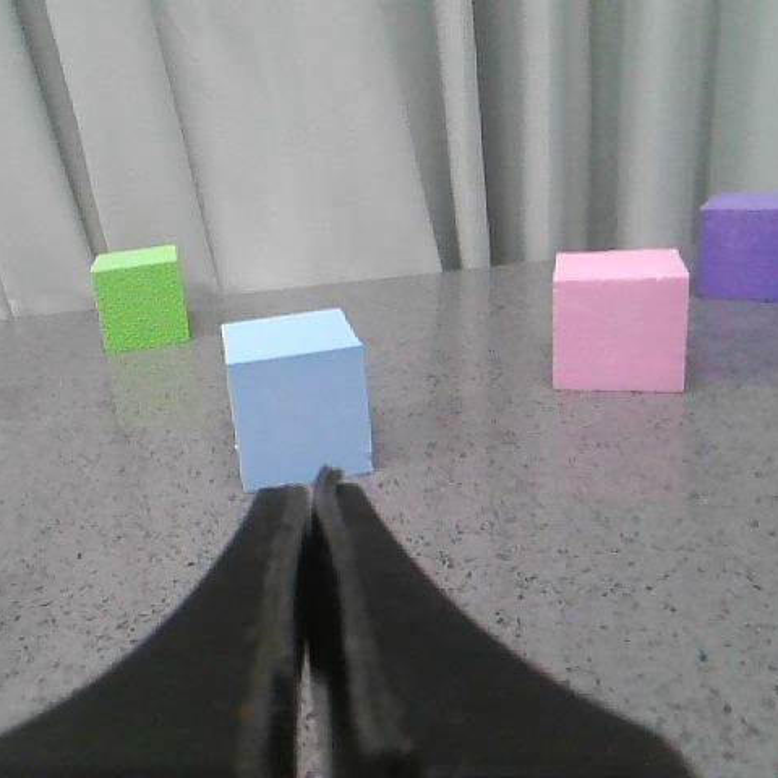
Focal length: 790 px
Input: Does the smoother blue block seen at x=297, y=381 have a width below 14 cm?
Output: yes
Input: Tell me if the purple cube seen at x=754, y=247 is up or down from the smoother blue block seen at x=297, y=381 in this photo.
Output: up
Input: Compared to the purple cube seen at x=754, y=247, is the smoother blue block seen at x=297, y=381 more to the left or to the right in this photo?
Output: left
Input: Across the image, toward the purple cube seen at x=754, y=247, which way does the green cube seen at x=141, y=308 need to go? Left or right?
Output: right
Input: Is the green cube seen at x=141, y=308 farther from the camera than the smoother blue block seen at x=297, y=381? Answer farther if so, closer if not.
Output: farther
Input: Suppose the smoother blue block seen at x=297, y=381 doesn't move. Would the purple cube seen at x=754, y=247 have to travel farther from the camera or closer to the camera to reach it?
Output: closer
